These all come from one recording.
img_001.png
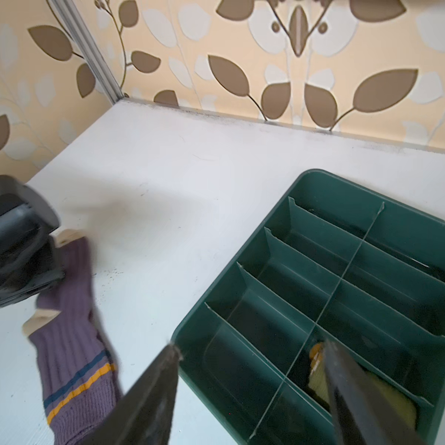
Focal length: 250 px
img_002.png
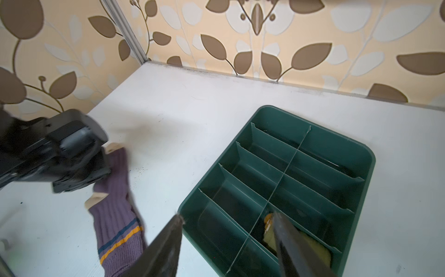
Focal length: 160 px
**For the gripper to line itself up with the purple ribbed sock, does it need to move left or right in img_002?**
Left.

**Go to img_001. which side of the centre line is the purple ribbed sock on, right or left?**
Left.

